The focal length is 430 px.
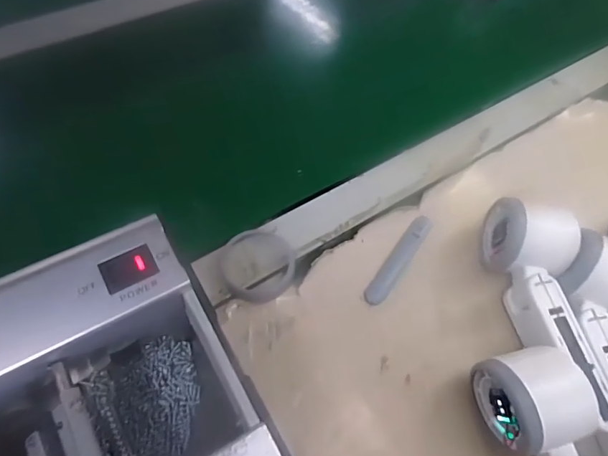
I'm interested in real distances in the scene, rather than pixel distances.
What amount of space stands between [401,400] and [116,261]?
224mm

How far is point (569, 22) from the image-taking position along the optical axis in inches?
22.29

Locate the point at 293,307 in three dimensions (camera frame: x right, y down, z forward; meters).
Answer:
(-0.009, 0.060, 0.330)

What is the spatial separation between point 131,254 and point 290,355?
0.170 metres

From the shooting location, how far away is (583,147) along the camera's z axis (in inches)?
17.55

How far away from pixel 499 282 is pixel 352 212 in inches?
5.12

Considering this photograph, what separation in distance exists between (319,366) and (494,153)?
0.268 m

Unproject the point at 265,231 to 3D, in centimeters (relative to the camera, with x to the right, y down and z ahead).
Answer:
(-3.2, 0.3, 35.3)

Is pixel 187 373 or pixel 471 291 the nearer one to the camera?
pixel 187 373

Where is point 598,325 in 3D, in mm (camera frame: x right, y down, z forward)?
(201, 66, 308)

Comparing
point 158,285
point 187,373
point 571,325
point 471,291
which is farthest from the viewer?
point 471,291

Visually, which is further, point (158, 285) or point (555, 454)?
point (555, 454)

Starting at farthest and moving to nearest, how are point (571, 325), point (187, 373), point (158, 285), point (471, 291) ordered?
point (471, 291) > point (571, 325) > point (187, 373) > point (158, 285)

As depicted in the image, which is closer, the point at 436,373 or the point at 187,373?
the point at 187,373

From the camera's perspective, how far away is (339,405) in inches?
11.97

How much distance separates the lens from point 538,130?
1.461 feet

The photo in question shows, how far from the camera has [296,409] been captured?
11.75 inches

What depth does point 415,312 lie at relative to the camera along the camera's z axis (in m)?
0.343

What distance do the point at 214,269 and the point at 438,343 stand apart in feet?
0.581

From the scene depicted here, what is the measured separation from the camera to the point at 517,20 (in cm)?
57.3

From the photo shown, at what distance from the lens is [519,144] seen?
433 mm

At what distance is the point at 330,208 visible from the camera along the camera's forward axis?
0.374m

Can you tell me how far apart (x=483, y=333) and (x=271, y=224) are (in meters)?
0.184
